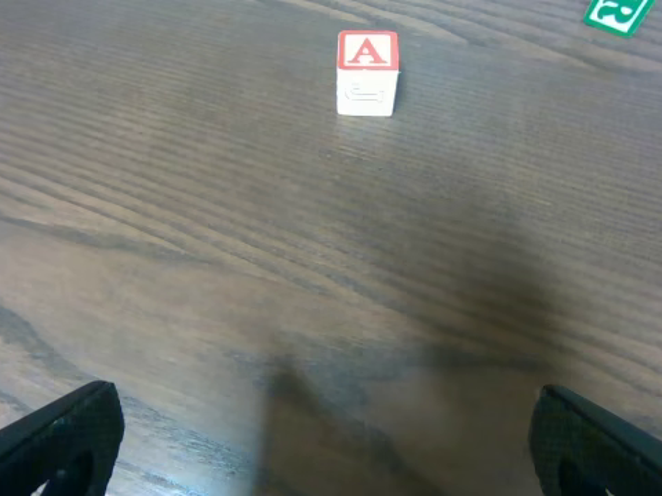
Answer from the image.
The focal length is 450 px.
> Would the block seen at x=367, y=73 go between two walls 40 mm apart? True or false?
true
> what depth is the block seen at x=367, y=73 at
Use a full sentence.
The distance between the lens and the block seen at x=367, y=73 is 21.6 cm.
